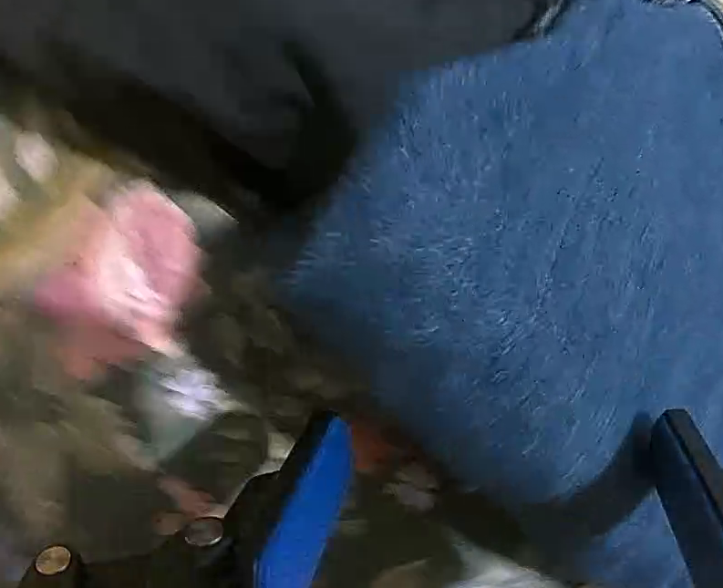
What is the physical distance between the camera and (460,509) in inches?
6.33

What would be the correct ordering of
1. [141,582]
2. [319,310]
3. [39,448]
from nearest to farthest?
[141,582], [319,310], [39,448]

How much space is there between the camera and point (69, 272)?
14.6cm

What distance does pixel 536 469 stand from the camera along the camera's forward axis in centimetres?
10.6

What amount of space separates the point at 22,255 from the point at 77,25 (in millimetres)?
69

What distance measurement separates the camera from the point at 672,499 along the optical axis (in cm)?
8.9

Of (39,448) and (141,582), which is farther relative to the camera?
(39,448)

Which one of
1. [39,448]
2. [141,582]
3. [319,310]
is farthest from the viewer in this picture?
[39,448]

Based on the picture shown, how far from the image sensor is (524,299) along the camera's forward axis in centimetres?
9.9

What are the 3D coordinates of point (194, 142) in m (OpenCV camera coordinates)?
(-0.042, -0.036, 0.129)

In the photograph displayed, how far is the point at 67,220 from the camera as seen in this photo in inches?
5.81

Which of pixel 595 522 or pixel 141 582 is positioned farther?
pixel 595 522

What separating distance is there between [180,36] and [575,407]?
11.0cm

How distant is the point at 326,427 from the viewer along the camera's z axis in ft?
0.367

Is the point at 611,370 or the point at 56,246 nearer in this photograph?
the point at 611,370

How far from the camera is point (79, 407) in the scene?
0.465 ft

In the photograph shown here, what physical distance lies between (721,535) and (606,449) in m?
0.042

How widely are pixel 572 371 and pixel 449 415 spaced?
26mm

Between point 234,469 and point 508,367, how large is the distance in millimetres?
95

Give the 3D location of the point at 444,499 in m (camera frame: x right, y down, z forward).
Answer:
(0.023, 0.063, 0.162)

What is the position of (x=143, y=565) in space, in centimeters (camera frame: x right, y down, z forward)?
(-3.8, 4.3, 7.9)

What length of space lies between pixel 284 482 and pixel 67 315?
0.091m

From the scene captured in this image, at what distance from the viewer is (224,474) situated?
15.5cm
